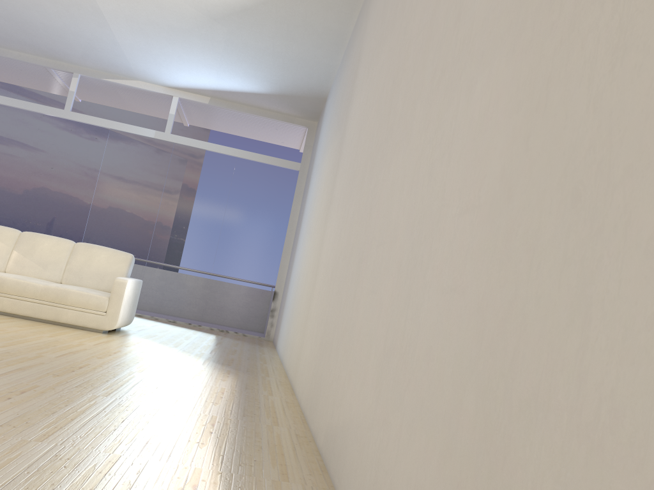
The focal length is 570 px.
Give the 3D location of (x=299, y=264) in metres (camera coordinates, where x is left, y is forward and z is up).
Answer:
(0.32, 6.56, -0.23)

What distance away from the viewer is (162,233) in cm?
876

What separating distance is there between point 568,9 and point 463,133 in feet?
1.59

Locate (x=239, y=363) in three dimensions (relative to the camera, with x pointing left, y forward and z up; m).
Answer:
(0.82, 5.32, -1.11)

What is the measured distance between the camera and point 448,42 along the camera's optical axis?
6.06 feet

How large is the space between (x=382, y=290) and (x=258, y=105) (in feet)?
24.3

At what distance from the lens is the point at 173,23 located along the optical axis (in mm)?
6647

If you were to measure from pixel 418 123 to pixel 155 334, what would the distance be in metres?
5.20

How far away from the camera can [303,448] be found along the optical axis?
8.65 ft

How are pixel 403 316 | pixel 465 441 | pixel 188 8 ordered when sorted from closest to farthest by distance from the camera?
pixel 465 441 < pixel 403 316 < pixel 188 8

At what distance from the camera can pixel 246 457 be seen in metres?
2.32

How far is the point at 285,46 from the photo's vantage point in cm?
667

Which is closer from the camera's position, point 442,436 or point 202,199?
point 442,436

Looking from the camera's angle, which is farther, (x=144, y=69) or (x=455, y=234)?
(x=144, y=69)

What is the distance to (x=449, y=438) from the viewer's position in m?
1.16

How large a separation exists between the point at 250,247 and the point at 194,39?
10.6 ft

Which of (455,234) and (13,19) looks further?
(13,19)

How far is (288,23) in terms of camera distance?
20.1 ft

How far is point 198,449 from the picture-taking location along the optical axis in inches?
90.3

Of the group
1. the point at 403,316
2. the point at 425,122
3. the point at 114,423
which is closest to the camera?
the point at 403,316

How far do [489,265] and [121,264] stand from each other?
567 cm

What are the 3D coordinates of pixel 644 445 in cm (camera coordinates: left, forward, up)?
(-35, 62, -22)

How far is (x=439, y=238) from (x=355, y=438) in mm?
864
